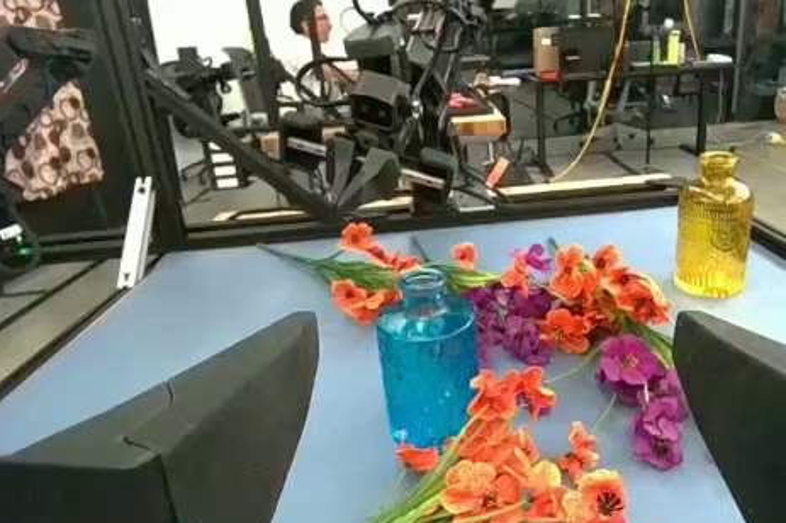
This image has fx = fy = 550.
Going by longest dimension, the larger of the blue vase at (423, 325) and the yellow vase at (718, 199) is the yellow vase.
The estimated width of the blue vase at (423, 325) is 5.9 centimeters.
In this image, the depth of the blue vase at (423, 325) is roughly 32.7 centimeters.
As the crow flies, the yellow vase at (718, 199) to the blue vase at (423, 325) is 31.3 centimeters.
